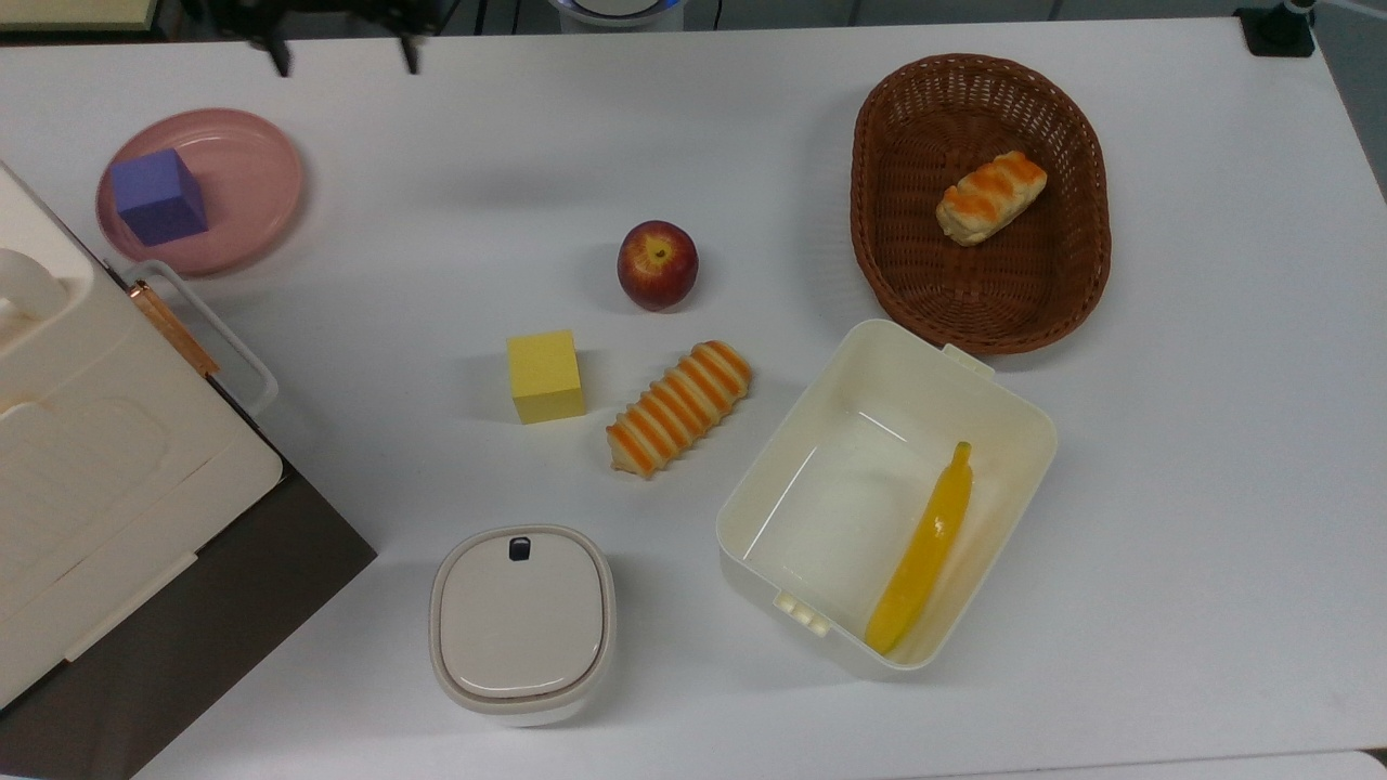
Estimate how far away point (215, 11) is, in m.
0.632
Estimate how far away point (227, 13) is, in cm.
63.4
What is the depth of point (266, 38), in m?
0.656
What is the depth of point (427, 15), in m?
0.645
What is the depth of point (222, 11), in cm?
63.2
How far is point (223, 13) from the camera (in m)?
0.633
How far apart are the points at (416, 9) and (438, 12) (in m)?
0.021
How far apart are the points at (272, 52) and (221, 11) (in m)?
0.044
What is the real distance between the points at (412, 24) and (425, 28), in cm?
1.0
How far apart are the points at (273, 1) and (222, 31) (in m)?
0.054
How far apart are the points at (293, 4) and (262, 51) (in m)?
0.070
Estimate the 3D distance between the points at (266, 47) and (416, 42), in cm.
10.2
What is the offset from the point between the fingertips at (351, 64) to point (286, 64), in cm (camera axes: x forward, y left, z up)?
-1.3, 4.2, -0.5
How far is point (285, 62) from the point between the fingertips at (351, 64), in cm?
4.5
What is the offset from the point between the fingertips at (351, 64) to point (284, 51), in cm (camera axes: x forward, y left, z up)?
-1.6, 4.2, 0.4
